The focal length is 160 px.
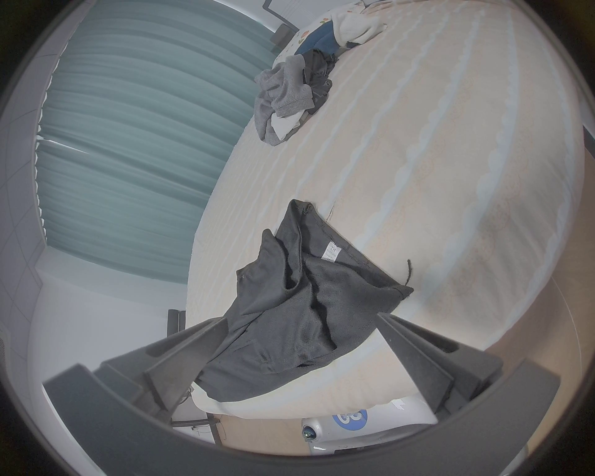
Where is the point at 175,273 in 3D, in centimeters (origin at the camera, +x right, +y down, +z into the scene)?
(-183.6, 53.2, 204.5)

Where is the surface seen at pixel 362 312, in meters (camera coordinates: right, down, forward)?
(0.057, 0.065, 0.126)

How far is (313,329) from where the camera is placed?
152 mm

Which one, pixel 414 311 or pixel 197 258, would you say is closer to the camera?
pixel 414 311

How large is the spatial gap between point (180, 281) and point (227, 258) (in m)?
2.468

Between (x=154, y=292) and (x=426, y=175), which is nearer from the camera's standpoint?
(x=426, y=175)

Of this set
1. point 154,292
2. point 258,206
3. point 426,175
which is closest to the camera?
point 426,175

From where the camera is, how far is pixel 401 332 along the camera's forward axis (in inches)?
2.42

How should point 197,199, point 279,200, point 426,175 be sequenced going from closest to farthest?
1. point 426,175
2. point 279,200
3. point 197,199

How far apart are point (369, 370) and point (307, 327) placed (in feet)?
0.248

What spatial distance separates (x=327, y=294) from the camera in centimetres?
15.9

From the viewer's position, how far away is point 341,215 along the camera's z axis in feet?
0.609

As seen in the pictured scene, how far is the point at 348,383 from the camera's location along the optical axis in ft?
0.397

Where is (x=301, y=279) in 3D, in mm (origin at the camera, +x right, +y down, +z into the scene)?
(6, 49, 186)

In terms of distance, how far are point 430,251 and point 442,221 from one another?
0.027 metres

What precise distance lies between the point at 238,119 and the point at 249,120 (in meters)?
0.103

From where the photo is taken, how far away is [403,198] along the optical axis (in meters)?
0.132

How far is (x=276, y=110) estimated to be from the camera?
296 millimetres

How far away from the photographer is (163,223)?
1531 mm

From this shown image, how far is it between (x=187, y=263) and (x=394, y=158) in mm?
2558

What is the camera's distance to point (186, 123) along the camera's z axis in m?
1.039

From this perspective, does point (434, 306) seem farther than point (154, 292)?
No

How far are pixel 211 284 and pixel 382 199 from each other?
592 millimetres
